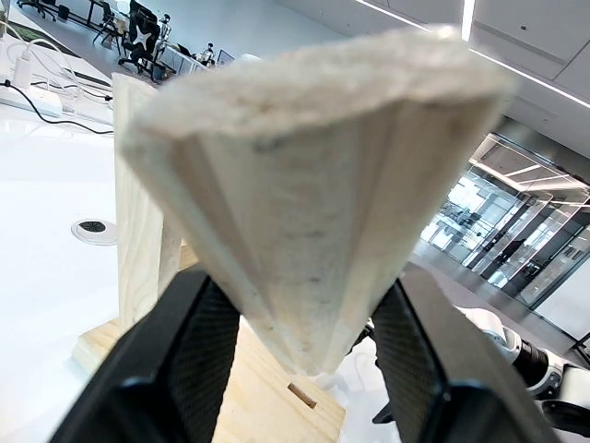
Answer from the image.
Input: Need the closer of the point at (x=174, y=267) and the point at (x=362, y=142) to the camera.
Options: the point at (x=174, y=267) | the point at (x=362, y=142)
Output: the point at (x=362, y=142)
Input: Depth comparison between the point at (x=360, y=307) and the point at (x=260, y=365): which is farther?
Options: the point at (x=360, y=307) | the point at (x=260, y=365)
Output: the point at (x=260, y=365)
Input: Find the difference in distance from the camera, the point at (x=25, y=273) versus the point at (x=329, y=331).
Options: 12.2 cm | 20.0 cm | 7.5 cm
Output: 20.0 cm
Input: I want to know how far the point at (x=203, y=269) is from the camera.
Options: 15.2 cm | 7.5 cm
Output: 7.5 cm
